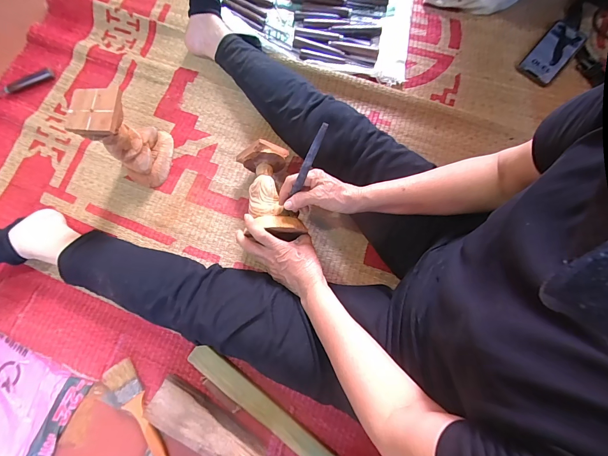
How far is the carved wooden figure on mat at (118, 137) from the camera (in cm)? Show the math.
Edges: (72, 94), (170, 170)
True size parallel to the image plane ≈ 22.9 cm
Apparent size = sqrt((170 - 72)^2 + (170 - 94)^2) = 124 px
Focal length ≈ 310 px
Depth = focal length * true size / apparent size = 310 * 22.9 / 124 = 57.2 cm
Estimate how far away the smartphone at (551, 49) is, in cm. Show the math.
Edges: (573, 28), (530, 79)
True size parallel to the image plane ≈ 14.3 cm
Apparent size = sqrt((573 - 530)^2 + (79 - 28)^2) = 67 px
Depth = focal length * true size / apparent size = 310 * 14.3 / 67 = 66.2 cm
